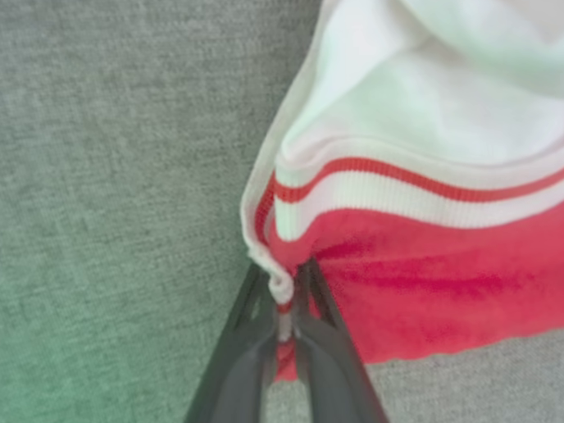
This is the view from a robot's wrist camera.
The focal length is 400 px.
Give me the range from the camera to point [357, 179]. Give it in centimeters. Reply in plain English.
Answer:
Point [357, 179] appears at a camera distance of 9.4 cm.
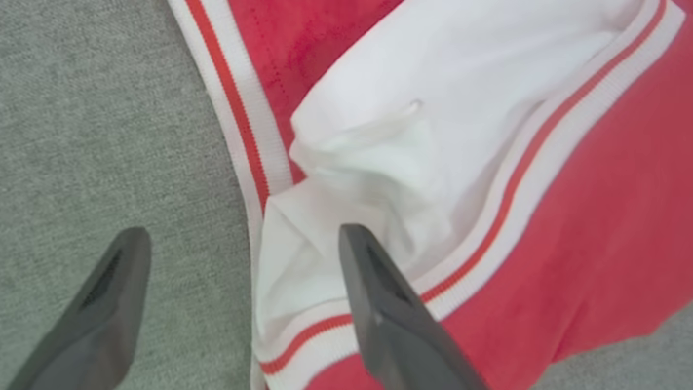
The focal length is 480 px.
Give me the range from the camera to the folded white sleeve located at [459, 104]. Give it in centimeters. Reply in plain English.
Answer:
The folded white sleeve located at [459, 104] appears at a camera distance of 15.1 cm.
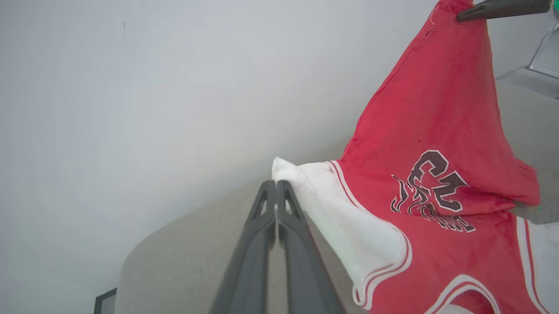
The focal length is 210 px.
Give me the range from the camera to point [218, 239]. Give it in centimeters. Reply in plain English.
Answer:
Point [218, 239] appears at a camera distance of 38.8 cm.
